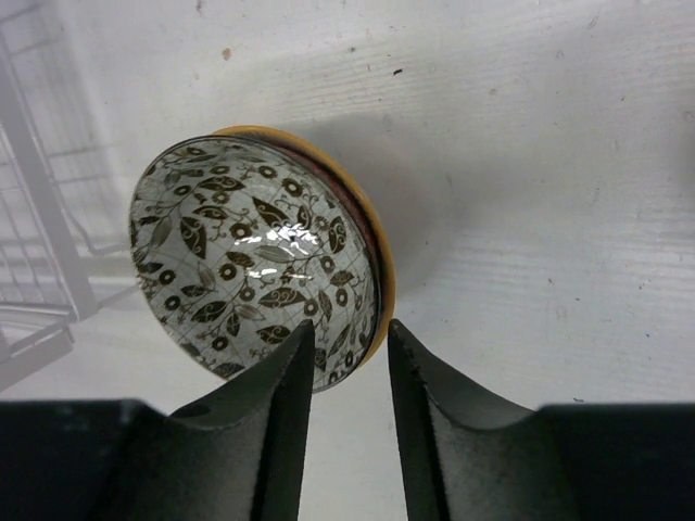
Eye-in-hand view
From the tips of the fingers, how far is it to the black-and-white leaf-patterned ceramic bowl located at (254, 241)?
0.093 meters
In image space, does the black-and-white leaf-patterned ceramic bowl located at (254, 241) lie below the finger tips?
no
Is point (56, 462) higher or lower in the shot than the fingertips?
lower
